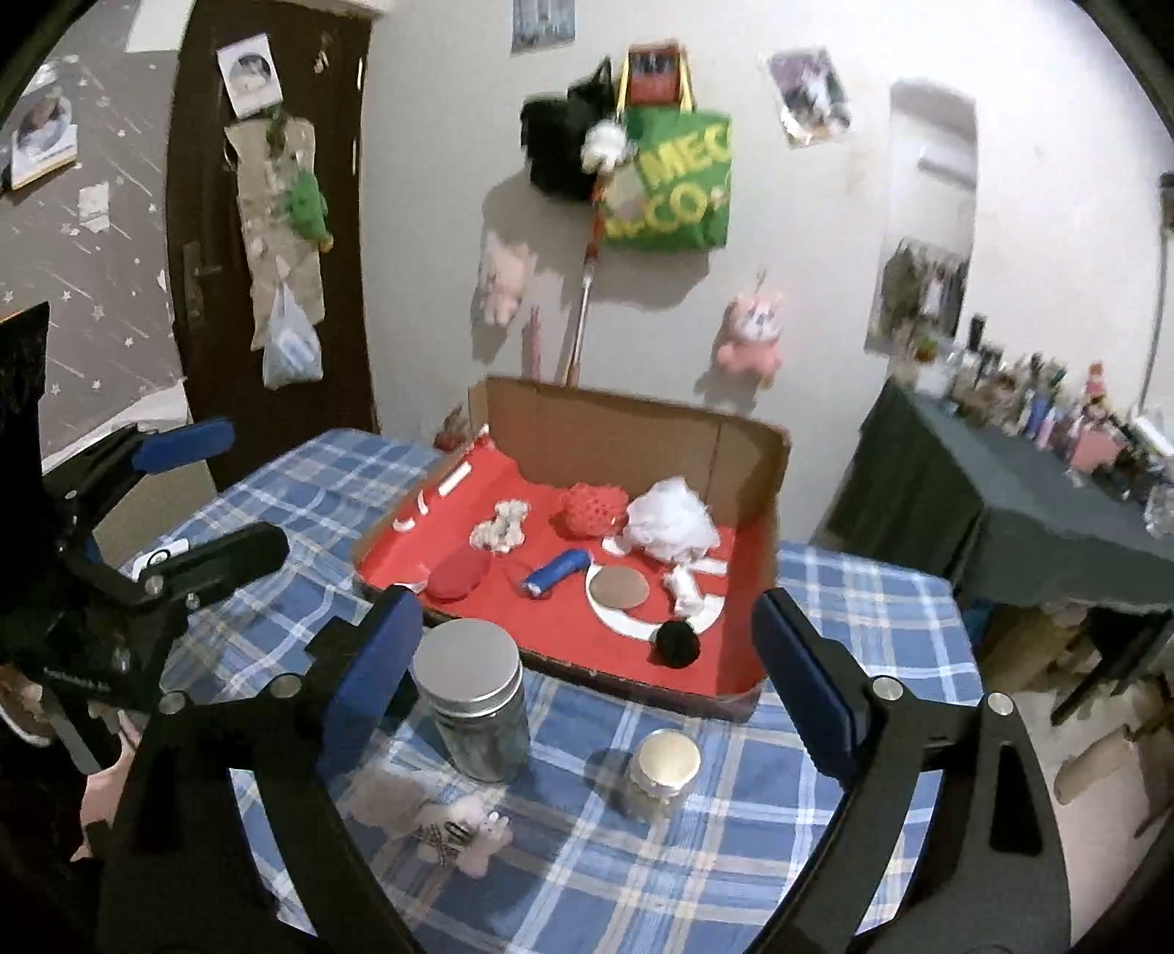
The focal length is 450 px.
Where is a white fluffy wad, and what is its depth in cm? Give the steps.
Location: (669, 522)
Edges: (643, 494), (693, 556)
Apparent size = sqrt((693 - 643)^2 + (556 - 494)^2) = 80 px
Actual size: about 8.3 cm
Distance = focal length * actual size / apparent size = 450 * 8.3 / 80 = 46.7 cm
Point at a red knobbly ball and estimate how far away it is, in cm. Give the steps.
Location: (592, 508)
Edges: (563, 508), (623, 515)
Apparent size = sqrt((623 - 563)^2 + (515 - 508)^2) = 60 px
Actual size: about 6.6 cm
Distance = focal length * actual size / apparent size = 450 * 6.6 / 60 = 49.5 cm
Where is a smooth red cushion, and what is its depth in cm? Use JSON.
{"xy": [457, 574], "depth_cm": 40.1}
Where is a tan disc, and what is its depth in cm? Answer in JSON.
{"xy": [620, 588], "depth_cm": 42.2}
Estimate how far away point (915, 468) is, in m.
0.826
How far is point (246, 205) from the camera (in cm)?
89.9
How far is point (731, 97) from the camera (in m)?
0.871
